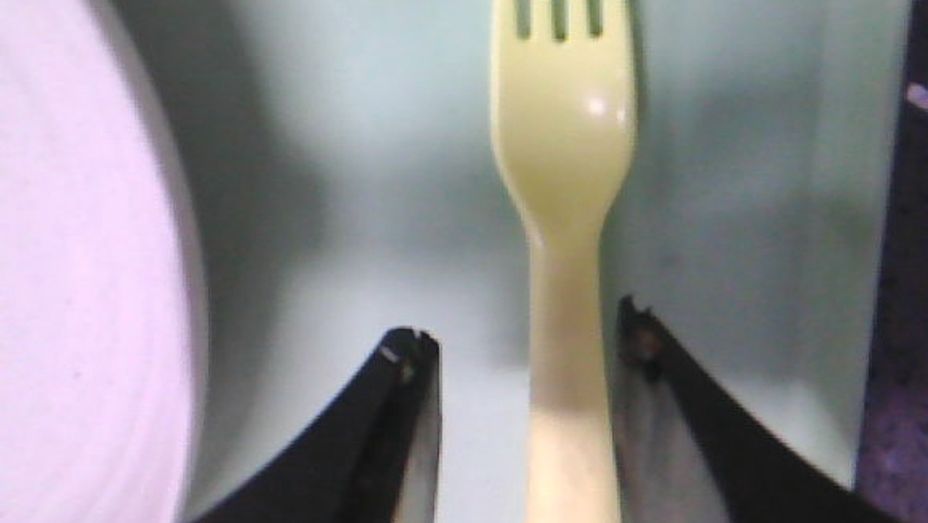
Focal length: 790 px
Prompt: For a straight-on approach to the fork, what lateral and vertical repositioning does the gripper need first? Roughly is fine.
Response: right: 6 mm; up: 31 mm

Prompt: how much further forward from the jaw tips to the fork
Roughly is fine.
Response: about 29 mm

